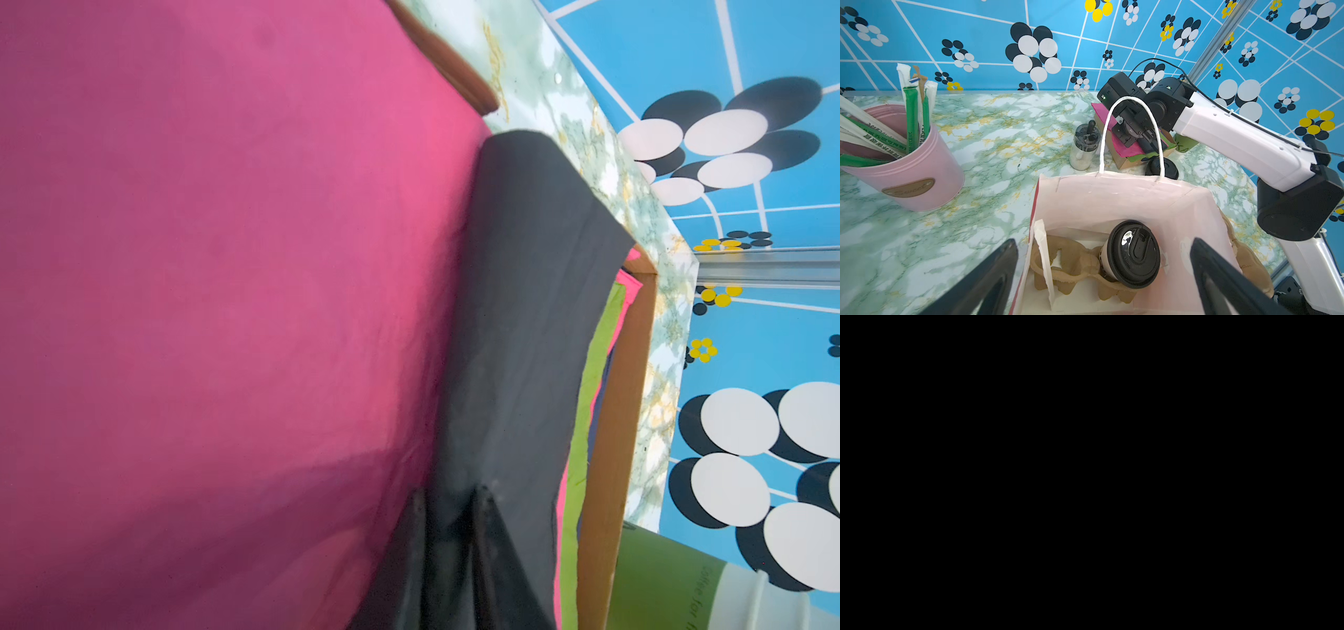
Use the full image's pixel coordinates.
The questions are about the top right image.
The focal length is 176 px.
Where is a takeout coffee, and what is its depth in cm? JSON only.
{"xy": [1133, 253], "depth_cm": 26.7}
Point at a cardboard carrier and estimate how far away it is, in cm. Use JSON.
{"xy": [1066, 259], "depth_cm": 34.3}
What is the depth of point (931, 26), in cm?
40.6
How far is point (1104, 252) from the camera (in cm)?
29.3
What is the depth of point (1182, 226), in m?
0.256
